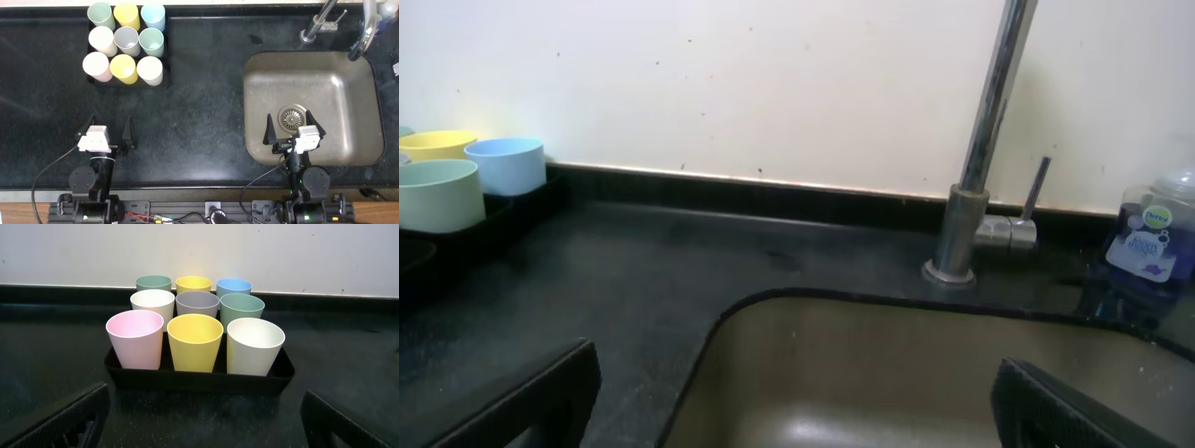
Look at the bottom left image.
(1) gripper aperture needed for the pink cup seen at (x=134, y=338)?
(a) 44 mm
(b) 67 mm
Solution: b
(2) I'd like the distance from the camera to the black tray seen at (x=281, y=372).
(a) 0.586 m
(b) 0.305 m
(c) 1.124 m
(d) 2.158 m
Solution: b
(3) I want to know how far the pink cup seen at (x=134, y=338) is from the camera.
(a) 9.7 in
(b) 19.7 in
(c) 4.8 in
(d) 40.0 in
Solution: a
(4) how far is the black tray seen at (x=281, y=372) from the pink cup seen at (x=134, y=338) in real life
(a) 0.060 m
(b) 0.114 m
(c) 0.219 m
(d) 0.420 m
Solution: c
